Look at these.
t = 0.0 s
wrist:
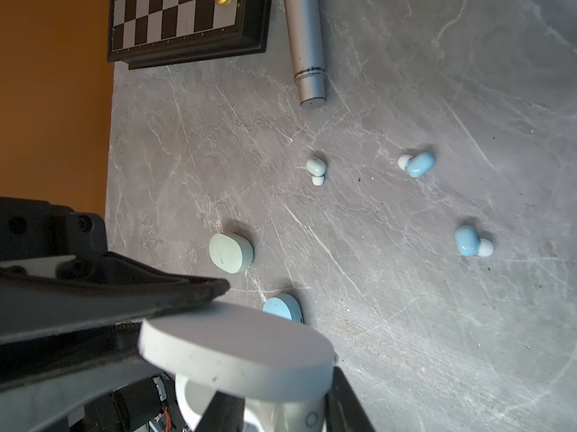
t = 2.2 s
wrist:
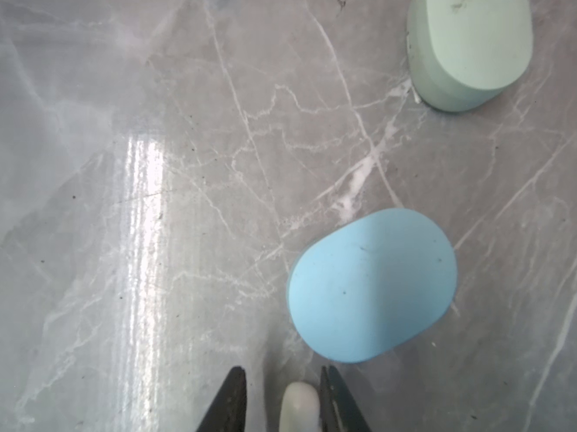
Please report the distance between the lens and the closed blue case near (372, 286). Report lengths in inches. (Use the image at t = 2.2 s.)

3.8 inches.

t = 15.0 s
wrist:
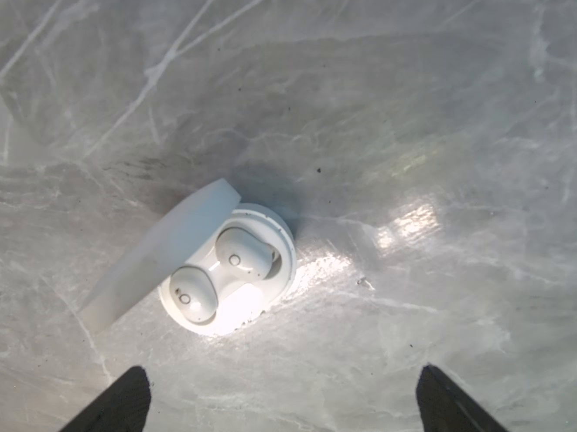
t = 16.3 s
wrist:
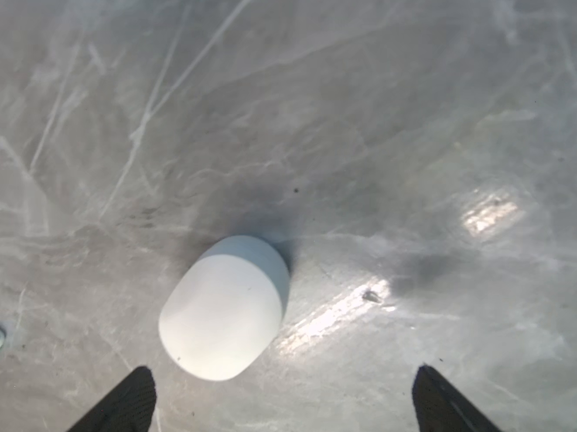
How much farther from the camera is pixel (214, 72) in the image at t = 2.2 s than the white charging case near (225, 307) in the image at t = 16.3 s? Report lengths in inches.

0.8 inches.

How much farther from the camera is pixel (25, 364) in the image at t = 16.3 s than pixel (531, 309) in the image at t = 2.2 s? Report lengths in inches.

2.3 inches.

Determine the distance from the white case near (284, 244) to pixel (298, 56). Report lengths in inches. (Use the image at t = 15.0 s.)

2.4 inches.

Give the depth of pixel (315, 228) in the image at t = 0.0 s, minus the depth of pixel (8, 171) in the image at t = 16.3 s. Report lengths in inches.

6.7 inches.

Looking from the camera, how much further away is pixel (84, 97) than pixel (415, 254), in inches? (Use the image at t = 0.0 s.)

12.5 inches.

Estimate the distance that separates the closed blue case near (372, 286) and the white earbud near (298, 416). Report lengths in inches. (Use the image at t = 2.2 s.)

2.0 inches.

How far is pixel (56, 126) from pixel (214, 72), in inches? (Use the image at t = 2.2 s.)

2.8 inches.

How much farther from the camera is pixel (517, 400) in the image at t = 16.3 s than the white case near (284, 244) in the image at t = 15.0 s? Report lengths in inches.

0.8 inches.

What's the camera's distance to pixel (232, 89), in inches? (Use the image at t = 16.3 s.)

4.2 inches.

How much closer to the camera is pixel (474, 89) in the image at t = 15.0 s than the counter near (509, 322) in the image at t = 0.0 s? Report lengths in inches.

4.5 inches.

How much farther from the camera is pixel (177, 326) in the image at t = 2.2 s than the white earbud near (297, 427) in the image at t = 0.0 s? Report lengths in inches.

0.9 inches.

